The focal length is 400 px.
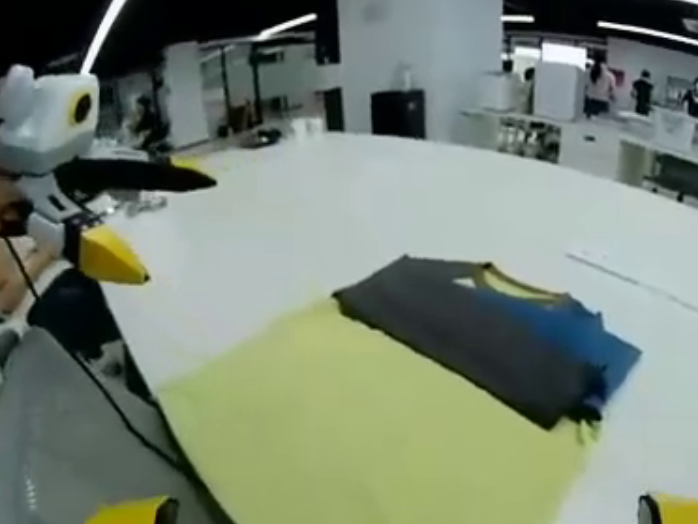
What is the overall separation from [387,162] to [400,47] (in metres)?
2.197

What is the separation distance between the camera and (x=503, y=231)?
64.6 cm

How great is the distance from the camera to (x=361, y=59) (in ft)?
10.243

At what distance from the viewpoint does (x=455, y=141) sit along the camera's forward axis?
9.966 feet

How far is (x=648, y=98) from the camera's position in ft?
14.480

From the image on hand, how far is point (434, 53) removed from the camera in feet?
8.656

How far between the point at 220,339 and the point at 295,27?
20.960 ft

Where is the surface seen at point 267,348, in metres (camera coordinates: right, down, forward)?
(-0.092, 0.093, 0.429)

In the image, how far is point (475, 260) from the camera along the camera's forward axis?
1.850 feet

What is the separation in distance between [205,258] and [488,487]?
591 millimetres

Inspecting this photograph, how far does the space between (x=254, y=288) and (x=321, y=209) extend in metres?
0.315

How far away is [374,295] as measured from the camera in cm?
48.7

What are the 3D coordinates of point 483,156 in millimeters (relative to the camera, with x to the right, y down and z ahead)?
(403, -339, 1162)

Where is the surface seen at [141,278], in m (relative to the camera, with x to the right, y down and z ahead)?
(-0.118, 0.005, 0.204)

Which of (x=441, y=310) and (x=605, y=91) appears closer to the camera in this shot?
(x=441, y=310)

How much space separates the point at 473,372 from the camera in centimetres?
35.2

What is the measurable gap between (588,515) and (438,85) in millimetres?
3029

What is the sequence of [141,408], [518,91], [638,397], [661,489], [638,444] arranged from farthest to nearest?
1. [518,91]
2. [141,408]
3. [638,397]
4. [638,444]
5. [661,489]

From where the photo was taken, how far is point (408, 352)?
395mm

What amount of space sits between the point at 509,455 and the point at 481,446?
0.081 feet

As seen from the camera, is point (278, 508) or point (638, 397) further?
point (638, 397)

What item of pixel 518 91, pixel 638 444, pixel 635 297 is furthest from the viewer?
pixel 518 91
